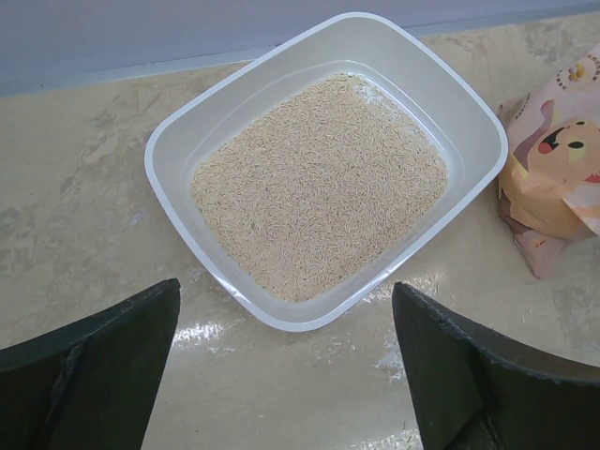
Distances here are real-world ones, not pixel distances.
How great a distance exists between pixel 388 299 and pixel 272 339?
0.140 meters

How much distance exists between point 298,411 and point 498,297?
0.870 feet

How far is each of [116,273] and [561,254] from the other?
0.536 metres

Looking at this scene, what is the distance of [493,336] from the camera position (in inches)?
3.61

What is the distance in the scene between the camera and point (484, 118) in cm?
42.2

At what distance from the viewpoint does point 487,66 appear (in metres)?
0.542

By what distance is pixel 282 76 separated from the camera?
0.462 m

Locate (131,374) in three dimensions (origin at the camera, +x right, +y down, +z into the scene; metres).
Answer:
(-0.051, 0.043, 0.105)

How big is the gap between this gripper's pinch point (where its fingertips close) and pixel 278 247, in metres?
0.279

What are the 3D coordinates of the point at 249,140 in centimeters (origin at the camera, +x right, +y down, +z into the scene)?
(-7.2, -11.3, 46.9)

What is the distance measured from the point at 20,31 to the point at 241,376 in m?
0.480

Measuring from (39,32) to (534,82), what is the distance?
2.203 ft

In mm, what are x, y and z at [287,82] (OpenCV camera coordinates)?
(-24, -190, 475)

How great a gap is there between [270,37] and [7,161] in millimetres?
381

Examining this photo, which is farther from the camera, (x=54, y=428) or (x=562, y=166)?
(x=562, y=166)

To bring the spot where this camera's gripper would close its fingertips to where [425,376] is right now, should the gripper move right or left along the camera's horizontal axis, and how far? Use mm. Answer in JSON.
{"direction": "right", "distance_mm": 44}

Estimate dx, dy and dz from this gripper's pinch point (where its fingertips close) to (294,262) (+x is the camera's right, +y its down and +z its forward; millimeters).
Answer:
(-5, 15, 274)

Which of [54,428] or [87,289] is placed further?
[87,289]

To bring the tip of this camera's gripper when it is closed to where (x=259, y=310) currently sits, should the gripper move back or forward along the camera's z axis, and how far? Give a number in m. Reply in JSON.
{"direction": "forward", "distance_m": 0.185}

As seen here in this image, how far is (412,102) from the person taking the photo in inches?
19.36

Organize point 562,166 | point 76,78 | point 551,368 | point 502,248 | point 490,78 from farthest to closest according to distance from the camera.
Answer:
point 490,78, point 76,78, point 502,248, point 562,166, point 551,368

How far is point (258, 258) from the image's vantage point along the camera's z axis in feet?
1.385

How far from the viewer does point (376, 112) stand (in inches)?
19.51

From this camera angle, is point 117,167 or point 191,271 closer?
point 191,271

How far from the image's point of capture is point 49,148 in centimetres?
45.4

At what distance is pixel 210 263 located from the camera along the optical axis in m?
0.344

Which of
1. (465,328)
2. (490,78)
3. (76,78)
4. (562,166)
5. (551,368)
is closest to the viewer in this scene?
(551,368)
